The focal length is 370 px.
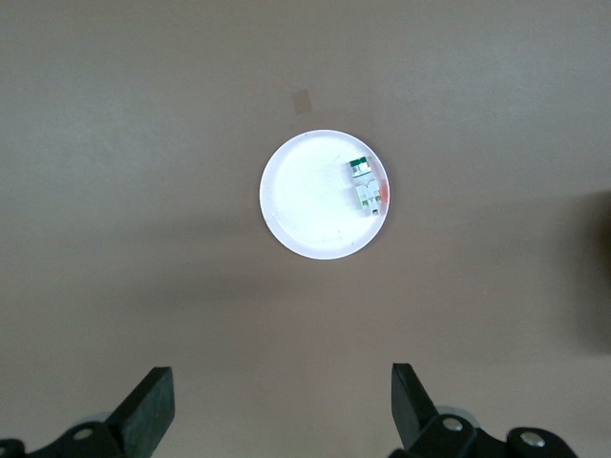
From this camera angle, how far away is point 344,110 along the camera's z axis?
1.679 feet

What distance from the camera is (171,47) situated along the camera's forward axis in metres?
0.510

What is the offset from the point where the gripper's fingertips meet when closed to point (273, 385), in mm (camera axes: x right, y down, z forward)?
(-47, 188, 444)

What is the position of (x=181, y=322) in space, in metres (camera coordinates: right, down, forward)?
(-0.205, 0.146, 0.598)

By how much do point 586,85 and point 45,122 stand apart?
76.0 cm

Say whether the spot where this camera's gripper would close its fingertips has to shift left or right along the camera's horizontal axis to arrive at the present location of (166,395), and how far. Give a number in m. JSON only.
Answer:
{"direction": "left", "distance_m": 0.045}

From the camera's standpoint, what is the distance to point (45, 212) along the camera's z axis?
574mm

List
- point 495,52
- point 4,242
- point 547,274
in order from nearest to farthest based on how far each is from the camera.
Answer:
1. point 495,52
2. point 547,274
3. point 4,242

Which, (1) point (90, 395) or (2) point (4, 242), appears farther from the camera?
(1) point (90, 395)

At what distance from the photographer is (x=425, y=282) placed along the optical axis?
55.5 cm

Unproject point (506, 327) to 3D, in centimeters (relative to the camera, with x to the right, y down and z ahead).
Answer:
(30.2, 14.4, 56.1)

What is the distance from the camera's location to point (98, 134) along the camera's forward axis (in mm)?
543

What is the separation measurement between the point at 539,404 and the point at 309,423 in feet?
1.216

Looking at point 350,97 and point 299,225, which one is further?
point 299,225

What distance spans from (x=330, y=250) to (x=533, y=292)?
30.8 cm

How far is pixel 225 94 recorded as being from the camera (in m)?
0.519

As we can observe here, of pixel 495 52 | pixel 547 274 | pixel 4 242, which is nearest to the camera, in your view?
pixel 495 52

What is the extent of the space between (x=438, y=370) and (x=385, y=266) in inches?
7.60

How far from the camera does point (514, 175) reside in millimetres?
513

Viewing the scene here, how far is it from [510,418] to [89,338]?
70.5 centimetres

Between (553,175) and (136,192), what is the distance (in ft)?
1.973

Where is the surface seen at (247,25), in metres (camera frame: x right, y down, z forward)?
(-0.082, -0.282, 0.497)

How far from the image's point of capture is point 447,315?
22.17 inches

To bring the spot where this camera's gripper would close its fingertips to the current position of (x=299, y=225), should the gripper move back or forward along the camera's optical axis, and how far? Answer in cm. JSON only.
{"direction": "forward", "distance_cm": 38.3}

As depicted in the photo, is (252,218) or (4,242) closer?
(252,218)

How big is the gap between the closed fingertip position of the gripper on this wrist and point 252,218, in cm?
40.5

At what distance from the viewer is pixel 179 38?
19.97 inches
